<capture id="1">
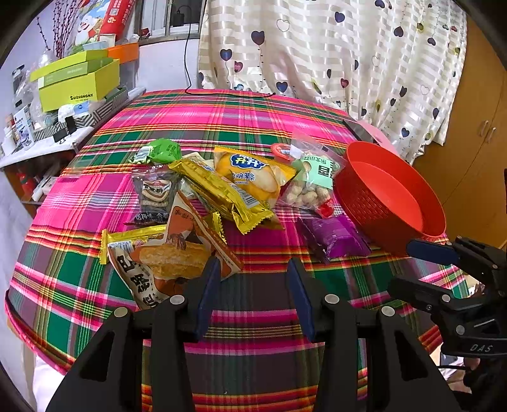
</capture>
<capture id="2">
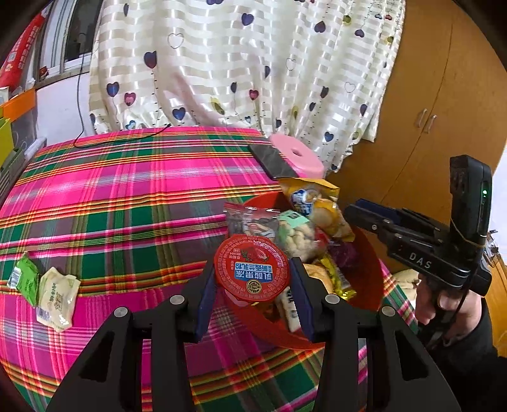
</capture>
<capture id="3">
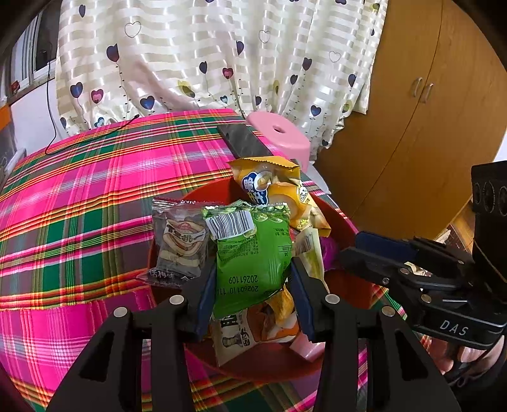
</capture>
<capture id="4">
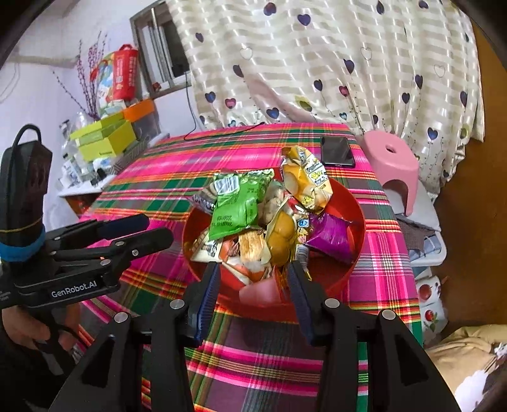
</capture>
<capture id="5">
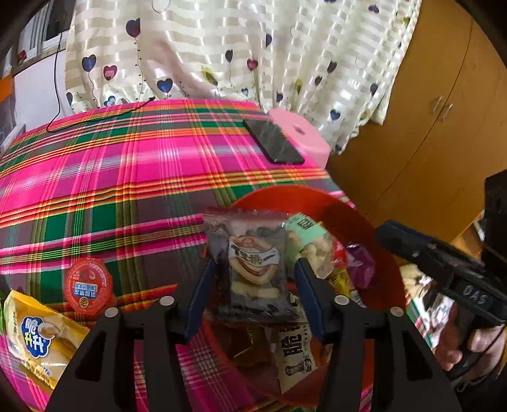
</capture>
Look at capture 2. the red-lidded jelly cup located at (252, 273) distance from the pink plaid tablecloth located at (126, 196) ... 0.27 m
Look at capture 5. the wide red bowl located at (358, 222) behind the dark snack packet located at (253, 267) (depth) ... 0.11 m
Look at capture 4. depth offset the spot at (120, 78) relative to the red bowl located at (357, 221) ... 0.36 m
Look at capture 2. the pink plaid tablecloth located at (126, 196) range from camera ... 0.28 m
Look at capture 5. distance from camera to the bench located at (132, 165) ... 0.24 m
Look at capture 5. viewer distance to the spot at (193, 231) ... 0.21 m
